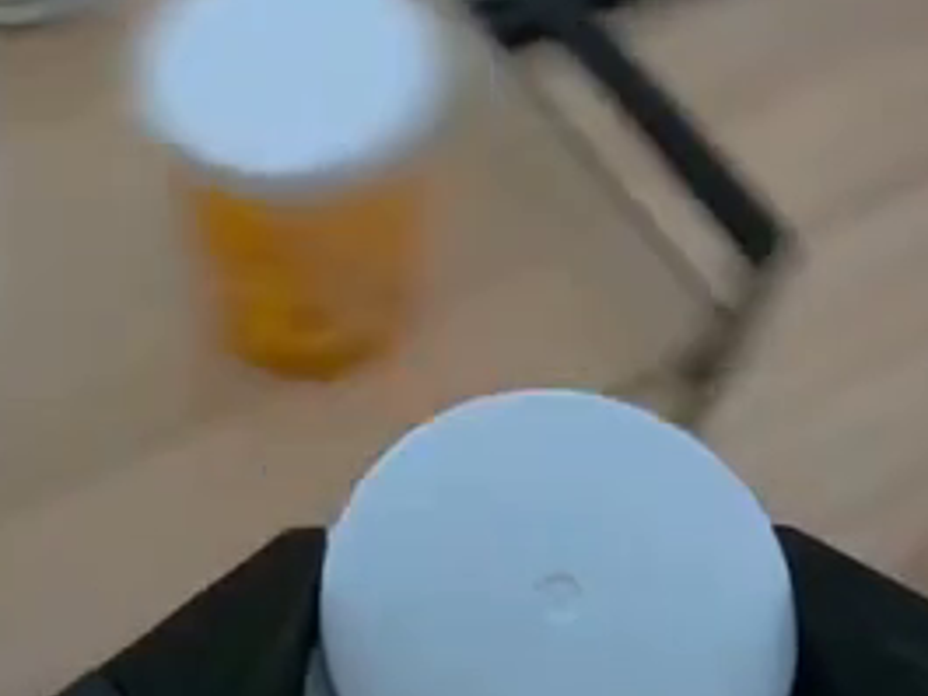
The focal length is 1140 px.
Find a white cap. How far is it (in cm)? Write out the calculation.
Location: (555, 603)
Edges: (323, 624), (793, 624)
Apparent size = 793 - 323 = 470 px
Actual size ~ 3.7 cm
Depth = focal length * actual size / apparent size = 1140 * 3.7 / 470 = 9.0 cm
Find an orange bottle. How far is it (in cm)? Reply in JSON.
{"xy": [288, 47], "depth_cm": 17.3}
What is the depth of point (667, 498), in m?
0.094
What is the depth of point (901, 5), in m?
0.490
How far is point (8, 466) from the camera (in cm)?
21.0
